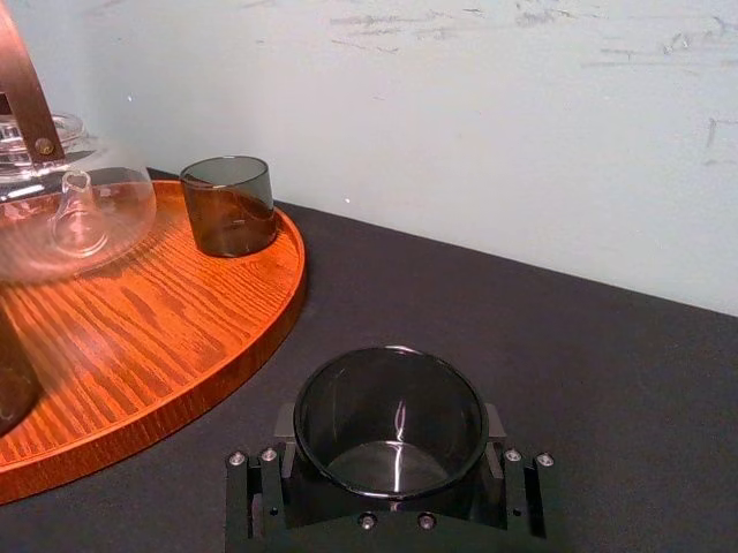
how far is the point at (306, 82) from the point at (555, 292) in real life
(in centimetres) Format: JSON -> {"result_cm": 26.7}
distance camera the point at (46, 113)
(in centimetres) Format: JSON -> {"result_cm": 27.8}
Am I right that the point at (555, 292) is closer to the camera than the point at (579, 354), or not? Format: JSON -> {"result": false}
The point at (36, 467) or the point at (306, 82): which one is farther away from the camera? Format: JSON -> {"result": "point at (306, 82)"}
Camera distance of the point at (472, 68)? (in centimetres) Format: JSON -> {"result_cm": 31.5}
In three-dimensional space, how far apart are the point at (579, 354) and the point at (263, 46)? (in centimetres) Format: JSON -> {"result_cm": 35.3}
